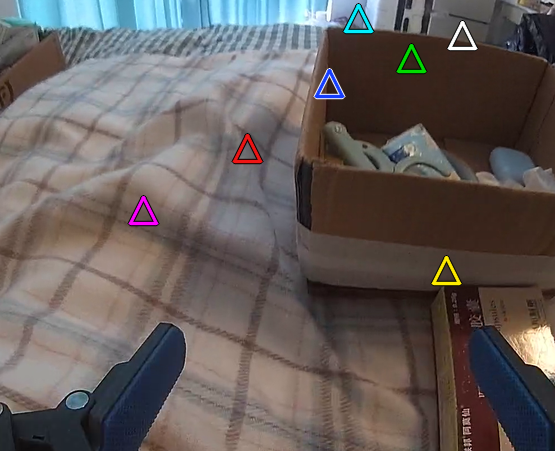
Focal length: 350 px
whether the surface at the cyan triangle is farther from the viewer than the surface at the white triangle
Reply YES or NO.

YES

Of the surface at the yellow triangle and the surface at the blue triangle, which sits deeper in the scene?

the surface at the blue triangle

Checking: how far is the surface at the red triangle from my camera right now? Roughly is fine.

around 0.26 metres

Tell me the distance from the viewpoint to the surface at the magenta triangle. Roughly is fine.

around 0.20 metres

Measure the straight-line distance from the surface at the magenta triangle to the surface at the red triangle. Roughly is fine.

around 0.10 metres

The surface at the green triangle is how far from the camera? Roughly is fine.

around 0.26 metres

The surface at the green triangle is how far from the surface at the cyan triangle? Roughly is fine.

around 2.10 metres

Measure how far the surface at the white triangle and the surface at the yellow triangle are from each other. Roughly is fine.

around 2.05 metres

